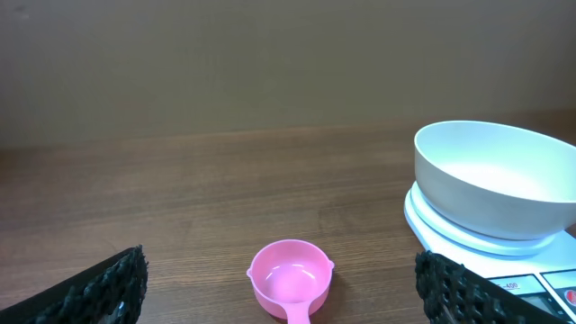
### To push the white bowl at (497, 169) off the farther of the photo's left and right edges, which side of it do I poke, left or right?
[A] left [B] right
B

### If a pan meant to centre the white bowl at (497, 169) went the wrong way, which edge of the view would the white bowl at (497, 169) drift toward, left or right?
[A] right [B] left
A

